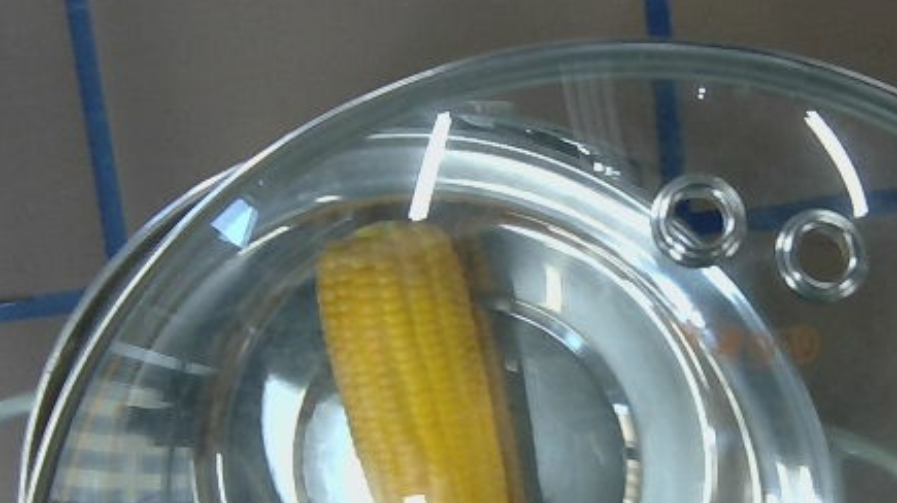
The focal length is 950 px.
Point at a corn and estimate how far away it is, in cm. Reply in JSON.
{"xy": [407, 351], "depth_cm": 31.2}
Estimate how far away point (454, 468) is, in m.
0.32
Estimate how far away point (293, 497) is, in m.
0.31
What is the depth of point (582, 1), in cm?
39.3
